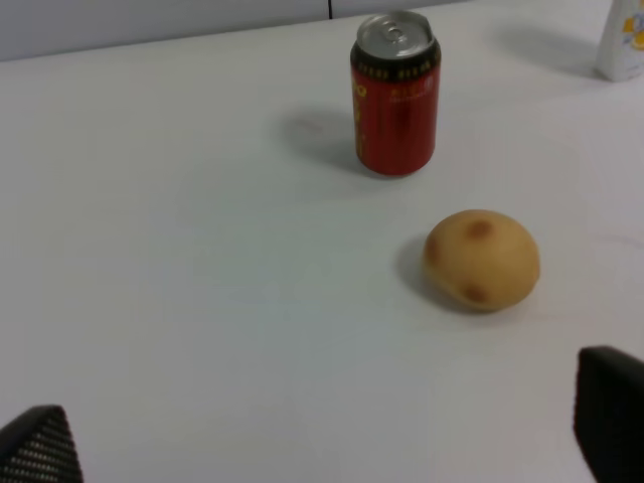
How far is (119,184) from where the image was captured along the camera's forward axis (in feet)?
1.633

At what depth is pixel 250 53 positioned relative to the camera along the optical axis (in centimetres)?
60.5

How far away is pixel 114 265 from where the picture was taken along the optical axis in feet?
1.462

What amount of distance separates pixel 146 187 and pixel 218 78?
14.8cm

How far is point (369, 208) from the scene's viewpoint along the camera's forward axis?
1.546 feet

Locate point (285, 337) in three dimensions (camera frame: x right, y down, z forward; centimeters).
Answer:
(-2.8, 6.1, 40.3)

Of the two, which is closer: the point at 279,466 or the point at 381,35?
the point at 279,466

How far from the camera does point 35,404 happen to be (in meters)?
0.379

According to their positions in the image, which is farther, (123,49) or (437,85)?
(123,49)

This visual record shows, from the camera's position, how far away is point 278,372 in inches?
15.21

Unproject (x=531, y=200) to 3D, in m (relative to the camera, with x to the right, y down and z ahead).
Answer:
(0.157, -0.034, 0.471)

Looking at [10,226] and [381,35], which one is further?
[10,226]

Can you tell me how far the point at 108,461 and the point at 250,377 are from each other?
0.304 feet

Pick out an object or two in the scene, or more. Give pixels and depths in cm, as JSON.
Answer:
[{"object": "can", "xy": [395, 96], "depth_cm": 42.6}]

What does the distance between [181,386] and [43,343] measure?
0.102m

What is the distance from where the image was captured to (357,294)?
0.422 m

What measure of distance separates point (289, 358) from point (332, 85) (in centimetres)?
28.5

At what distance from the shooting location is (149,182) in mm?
497
